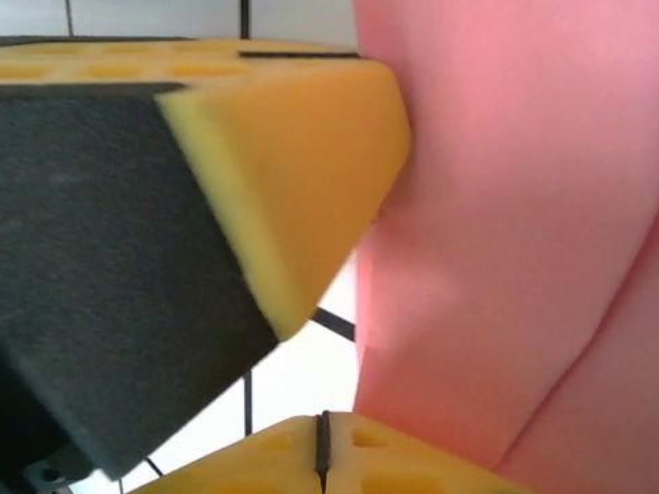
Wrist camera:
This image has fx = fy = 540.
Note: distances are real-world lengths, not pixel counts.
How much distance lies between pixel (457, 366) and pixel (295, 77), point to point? About 5.4 centimeters.
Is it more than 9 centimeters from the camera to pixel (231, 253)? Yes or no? No
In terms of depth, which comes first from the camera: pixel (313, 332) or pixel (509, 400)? Pixel (509, 400).
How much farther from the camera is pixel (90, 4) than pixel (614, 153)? About 9.6 centimeters.
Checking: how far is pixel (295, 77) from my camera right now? Roughly 6.7 centimeters from the viewpoint.
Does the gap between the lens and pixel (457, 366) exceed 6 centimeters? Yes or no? Yes
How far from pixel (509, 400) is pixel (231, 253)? My estimate is 5.1 centimeters.
